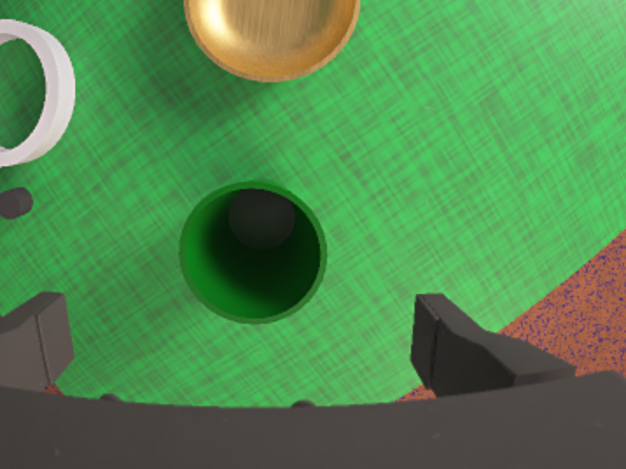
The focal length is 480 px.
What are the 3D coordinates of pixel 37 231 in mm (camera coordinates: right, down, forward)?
(-188, 1, 290)

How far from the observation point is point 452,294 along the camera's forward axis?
1.036 ft

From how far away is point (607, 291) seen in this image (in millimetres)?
1045

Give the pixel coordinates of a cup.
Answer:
(252, 252)

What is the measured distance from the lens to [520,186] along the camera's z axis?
0.300 metres

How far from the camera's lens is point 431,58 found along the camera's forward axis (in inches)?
10.92

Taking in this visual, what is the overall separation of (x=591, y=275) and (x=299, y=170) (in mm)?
1022

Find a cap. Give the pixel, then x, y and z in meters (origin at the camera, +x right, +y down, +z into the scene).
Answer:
[14,203], at (-0.192, -0.016, 0.266)

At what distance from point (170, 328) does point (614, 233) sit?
33.1cm

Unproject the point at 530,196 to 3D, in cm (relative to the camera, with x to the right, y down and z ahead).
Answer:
(14.9, -2.3, 30.3)

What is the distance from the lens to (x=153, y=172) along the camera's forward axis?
0.935 feet

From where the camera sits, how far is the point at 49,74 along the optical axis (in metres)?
0.243

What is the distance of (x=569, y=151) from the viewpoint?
11.68 inches

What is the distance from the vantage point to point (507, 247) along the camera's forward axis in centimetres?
31.0
